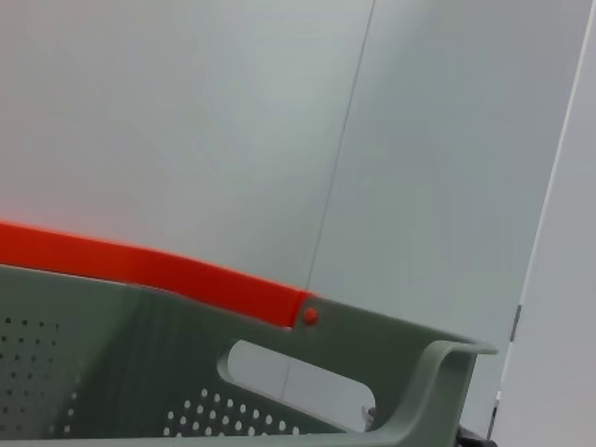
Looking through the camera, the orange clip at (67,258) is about 48 centimetres away.
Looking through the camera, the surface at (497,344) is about 94 centimetres away.
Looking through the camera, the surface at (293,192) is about 64 centimetres away.
